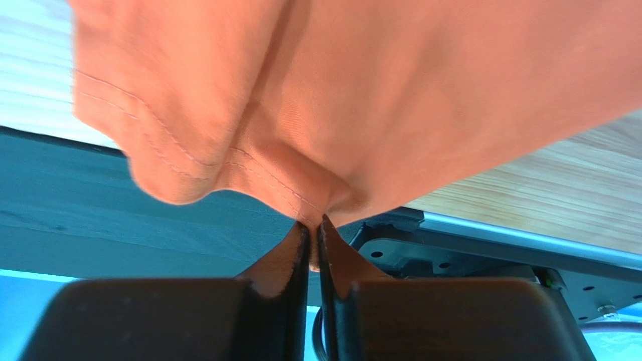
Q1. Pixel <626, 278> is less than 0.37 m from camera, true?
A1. Yes.

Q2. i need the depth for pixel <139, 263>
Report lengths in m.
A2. Around 0.186 m.

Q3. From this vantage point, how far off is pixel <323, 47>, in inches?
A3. Around 3.9 in.

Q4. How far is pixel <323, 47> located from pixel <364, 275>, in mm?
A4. Around 68 mm.

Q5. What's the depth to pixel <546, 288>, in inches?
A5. Around 6.6 in.

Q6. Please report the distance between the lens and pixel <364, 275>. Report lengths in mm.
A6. Around 82 mm.

